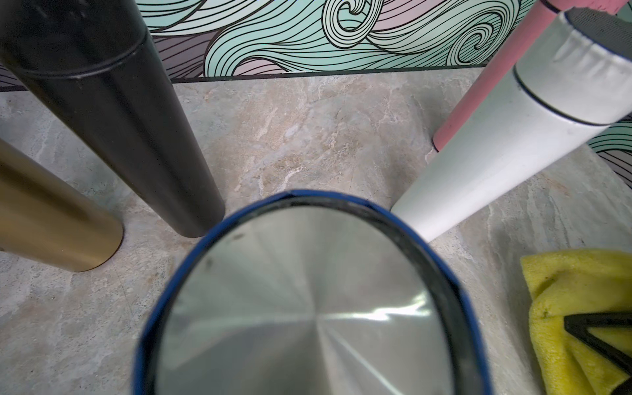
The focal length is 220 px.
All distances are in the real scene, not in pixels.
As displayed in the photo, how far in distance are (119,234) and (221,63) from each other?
1.070 ft

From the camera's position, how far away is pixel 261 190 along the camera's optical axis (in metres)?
0.307

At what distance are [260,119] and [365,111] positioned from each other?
0.627 ft

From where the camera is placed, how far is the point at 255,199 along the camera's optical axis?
300 mm

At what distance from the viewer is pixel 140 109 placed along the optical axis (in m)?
0.129

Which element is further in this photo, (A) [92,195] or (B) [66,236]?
(A) [92,195]

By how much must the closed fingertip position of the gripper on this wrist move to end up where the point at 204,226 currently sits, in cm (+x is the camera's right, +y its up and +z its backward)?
(-12.4, 2.3, -16.2)

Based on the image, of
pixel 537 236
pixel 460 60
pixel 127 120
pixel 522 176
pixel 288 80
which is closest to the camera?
pixel 127 120

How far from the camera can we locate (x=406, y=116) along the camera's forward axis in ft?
1.357

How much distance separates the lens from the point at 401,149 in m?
0.373

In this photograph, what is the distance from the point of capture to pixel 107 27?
0.328 feet

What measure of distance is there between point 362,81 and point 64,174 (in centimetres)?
49.3

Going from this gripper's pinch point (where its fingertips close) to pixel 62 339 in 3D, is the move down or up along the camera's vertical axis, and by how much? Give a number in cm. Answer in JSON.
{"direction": "down", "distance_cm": 7.3}

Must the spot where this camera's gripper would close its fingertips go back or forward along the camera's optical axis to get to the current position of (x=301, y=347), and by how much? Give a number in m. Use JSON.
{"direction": "back", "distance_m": 0.018}

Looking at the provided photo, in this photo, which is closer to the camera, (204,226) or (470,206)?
(470,206)

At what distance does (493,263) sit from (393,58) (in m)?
0.433

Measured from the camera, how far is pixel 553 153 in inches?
5.80

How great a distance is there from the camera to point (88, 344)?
0.211 meters

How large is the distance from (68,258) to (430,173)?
36.1 centimetres

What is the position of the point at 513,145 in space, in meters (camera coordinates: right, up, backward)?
(0.138, 0.036, -0.151)

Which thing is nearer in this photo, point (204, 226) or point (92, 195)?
point (204, 226)

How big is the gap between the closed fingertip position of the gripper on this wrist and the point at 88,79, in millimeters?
150

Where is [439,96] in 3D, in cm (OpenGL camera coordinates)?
(26.2, 20.1, -45.3)

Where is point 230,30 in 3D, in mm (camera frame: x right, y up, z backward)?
(-139, 276, -380)

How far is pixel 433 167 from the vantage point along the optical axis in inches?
8.63

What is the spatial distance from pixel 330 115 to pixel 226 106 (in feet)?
0.587

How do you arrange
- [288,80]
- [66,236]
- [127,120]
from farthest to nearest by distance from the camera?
[288,80] > [66,236] > [127,120]
